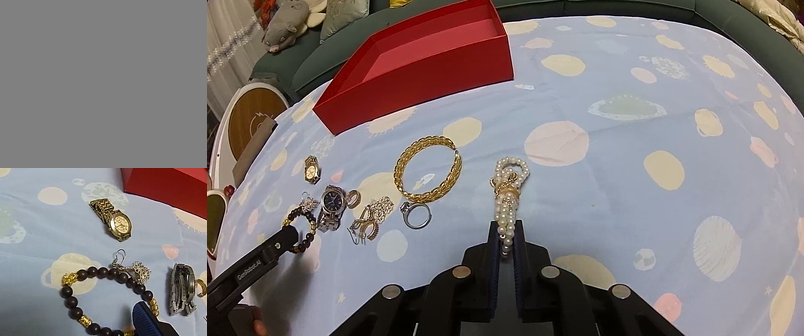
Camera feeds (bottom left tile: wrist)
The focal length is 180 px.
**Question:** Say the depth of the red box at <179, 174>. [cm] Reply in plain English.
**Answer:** The distance from the camera to the red box at <179, 174> is 17.8 centimeters.

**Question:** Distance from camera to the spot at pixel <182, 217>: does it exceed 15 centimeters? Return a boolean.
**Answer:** true

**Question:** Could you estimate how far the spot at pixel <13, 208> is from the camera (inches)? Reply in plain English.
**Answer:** The distance from the camera to the spot at pixel <13, 208> is 6.0 inches.

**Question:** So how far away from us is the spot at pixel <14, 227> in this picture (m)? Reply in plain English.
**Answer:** The estimated depth of the spot at pixel <14, 227> from the camera is 0.140 meters.

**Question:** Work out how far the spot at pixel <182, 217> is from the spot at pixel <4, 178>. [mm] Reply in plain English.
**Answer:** The real-world distance between the spot at pixel <182, 217> and the spot at pixel <4, 178> is approximately 212 millimeters.

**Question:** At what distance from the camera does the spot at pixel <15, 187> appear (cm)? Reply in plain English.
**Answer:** From where the picture was taken, the spot at pixel <15, 187> is about 16.8 centimeters away.

